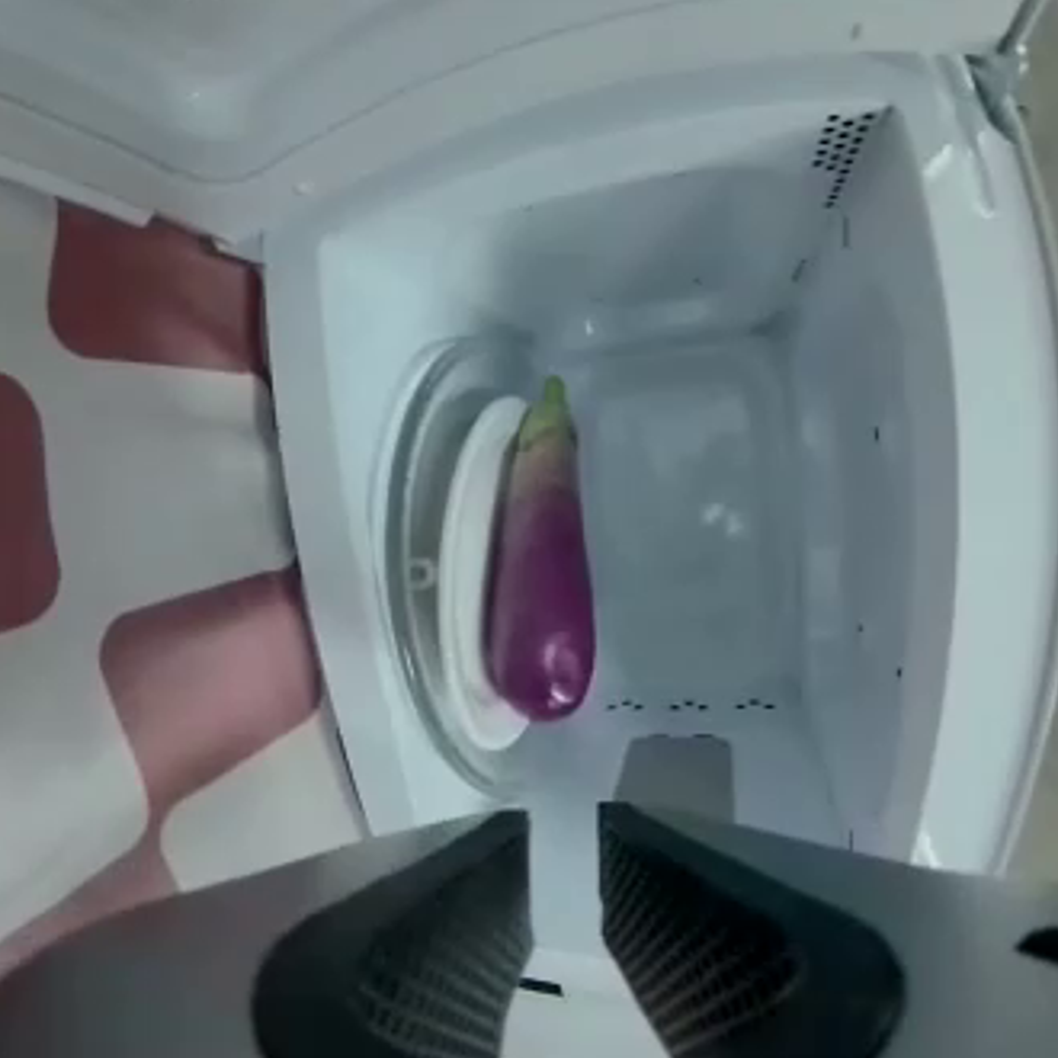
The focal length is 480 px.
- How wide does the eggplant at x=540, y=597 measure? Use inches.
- Best guess: 1.6 in.
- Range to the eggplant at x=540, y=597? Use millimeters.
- It's 203 mm away.
